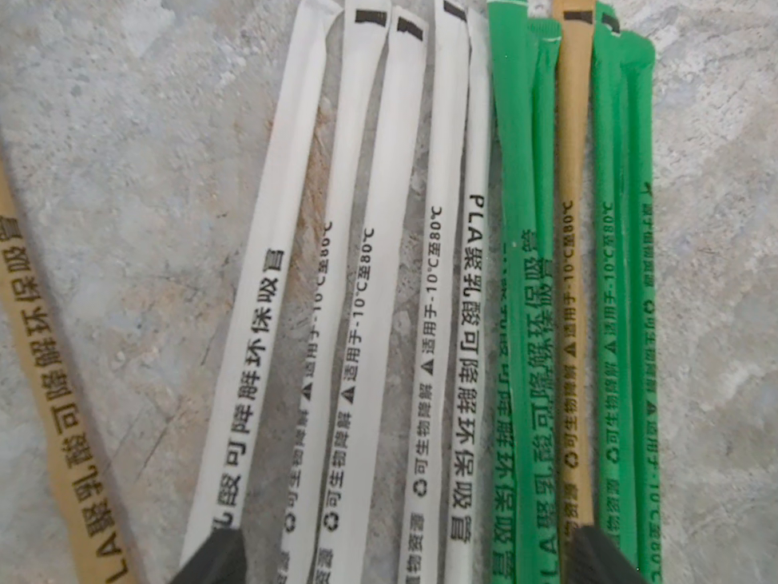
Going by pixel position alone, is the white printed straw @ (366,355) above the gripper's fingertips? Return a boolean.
true

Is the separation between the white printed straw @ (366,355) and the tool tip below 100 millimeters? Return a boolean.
true

